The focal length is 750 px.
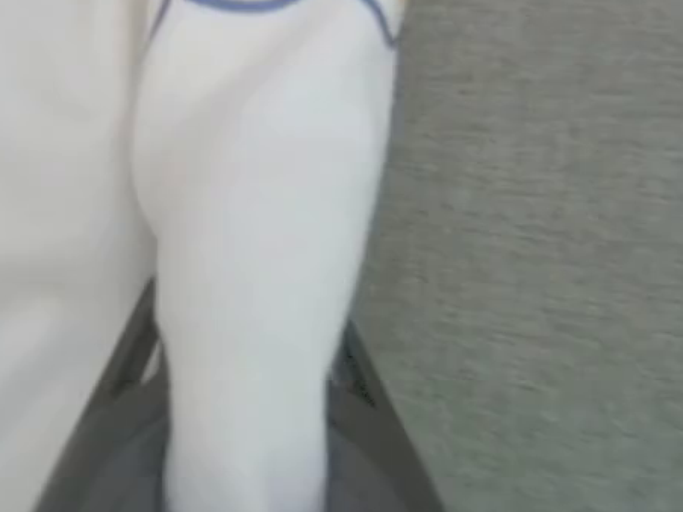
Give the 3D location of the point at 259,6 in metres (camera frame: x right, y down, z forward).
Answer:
(-0.009, -0.027, 0.080)

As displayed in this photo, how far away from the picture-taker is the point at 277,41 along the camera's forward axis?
8.0 cm

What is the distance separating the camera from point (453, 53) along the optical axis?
13.2 centimetres

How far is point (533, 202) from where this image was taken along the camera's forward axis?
126mm

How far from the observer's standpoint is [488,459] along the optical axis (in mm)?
122

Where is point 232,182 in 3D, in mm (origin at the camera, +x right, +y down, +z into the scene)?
(-12, -8, 78)

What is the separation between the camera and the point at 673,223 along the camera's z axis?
0.123 m

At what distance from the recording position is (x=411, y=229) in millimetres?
128

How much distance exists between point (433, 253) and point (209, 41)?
0.198ft

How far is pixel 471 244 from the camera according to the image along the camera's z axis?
127 mm

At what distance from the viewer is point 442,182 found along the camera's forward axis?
0.129 m

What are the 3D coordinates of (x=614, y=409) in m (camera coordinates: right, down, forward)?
(0.040, 0.023, 0.121)

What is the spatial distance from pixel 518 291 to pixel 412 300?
16 mm

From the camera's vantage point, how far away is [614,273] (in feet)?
0.405
